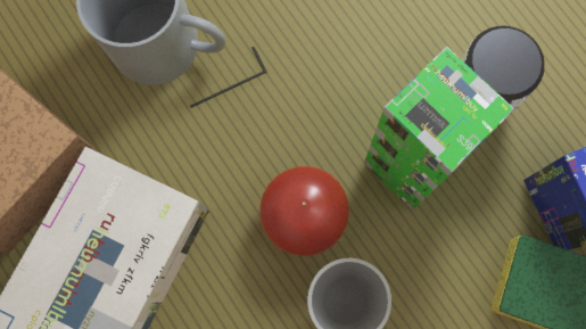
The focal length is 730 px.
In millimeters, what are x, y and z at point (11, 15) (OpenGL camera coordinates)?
(-284, 151, -749)

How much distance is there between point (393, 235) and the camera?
69.7cm

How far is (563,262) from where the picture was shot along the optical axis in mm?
652

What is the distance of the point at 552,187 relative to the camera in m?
0.638

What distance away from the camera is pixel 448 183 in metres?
0.705

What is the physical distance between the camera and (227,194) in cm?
70.9

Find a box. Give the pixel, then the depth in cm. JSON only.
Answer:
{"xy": [432, 128], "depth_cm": 50.5}

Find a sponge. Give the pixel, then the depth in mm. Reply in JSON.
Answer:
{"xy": [566, 293], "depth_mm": 647}

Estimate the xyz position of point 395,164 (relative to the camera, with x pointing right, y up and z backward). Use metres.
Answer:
(0.086, 0.000, -0.612)

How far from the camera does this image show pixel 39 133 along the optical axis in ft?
2.124

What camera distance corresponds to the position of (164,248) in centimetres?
63.1

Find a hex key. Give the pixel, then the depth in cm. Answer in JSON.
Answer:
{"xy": [238, 83], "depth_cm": 72.7}

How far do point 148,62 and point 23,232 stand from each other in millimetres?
199

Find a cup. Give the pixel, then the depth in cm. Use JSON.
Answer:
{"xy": [349, 301], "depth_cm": 68.3}

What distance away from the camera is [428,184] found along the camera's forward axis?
0.576 m
